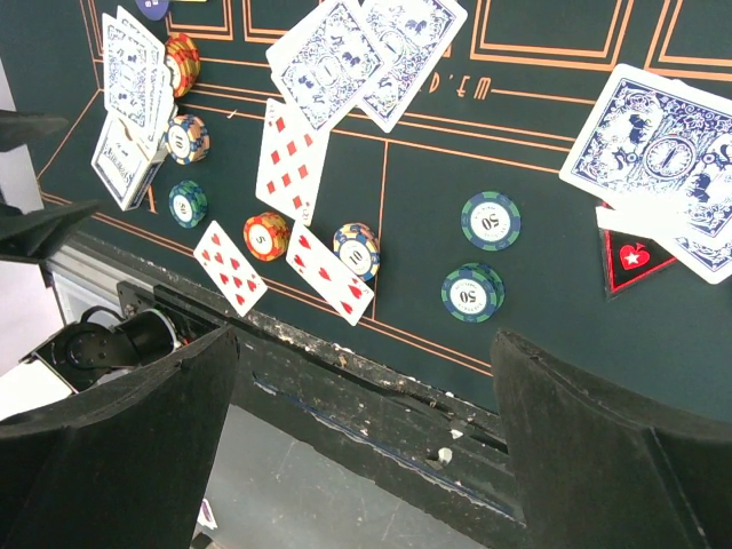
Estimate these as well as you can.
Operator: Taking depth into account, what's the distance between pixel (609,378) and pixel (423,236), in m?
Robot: 0.156 m.
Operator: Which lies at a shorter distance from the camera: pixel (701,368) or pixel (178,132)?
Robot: Pixel (701,368).
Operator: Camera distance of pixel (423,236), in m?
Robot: 0.327 m.
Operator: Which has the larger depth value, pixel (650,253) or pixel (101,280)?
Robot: Pixel (101,280).
